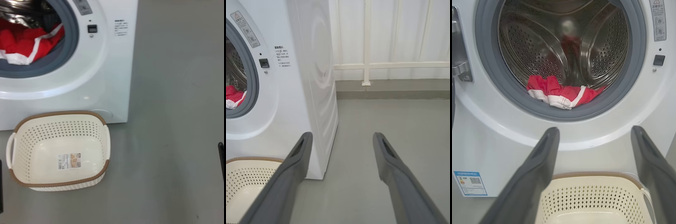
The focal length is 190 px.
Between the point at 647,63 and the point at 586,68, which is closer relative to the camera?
the point at 647,63

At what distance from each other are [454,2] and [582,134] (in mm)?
373

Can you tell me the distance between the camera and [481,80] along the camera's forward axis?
41.3cm

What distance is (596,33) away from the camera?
61.6 centimetres

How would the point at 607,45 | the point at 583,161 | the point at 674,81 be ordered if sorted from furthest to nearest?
the point at 607,45 → the point at 583,161 → the point at 674,81

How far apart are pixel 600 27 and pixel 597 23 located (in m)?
0.016

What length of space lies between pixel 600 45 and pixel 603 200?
0.507m

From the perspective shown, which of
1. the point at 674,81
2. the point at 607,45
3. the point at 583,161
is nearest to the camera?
the point at 674,81

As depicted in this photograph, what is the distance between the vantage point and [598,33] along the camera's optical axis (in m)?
0.620

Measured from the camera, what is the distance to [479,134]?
1.541 ft

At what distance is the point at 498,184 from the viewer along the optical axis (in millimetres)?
568

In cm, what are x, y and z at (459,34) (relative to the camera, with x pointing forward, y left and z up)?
(35.8, 18.9, 14.1)

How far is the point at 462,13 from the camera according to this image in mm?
343

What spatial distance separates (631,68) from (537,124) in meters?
0.258

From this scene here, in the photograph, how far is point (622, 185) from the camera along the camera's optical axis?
515 millimetres

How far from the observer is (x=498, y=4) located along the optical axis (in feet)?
1.109

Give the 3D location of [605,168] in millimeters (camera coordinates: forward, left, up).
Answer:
(518, -117, -158)

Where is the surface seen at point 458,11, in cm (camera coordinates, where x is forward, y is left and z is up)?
(34.2, 18.5, 17.8)

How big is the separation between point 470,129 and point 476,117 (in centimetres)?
3.9

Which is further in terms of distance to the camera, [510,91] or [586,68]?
[586,68]

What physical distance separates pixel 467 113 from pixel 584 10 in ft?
1.502

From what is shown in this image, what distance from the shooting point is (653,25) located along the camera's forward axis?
328 mm

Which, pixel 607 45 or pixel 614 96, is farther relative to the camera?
pixel 607 45
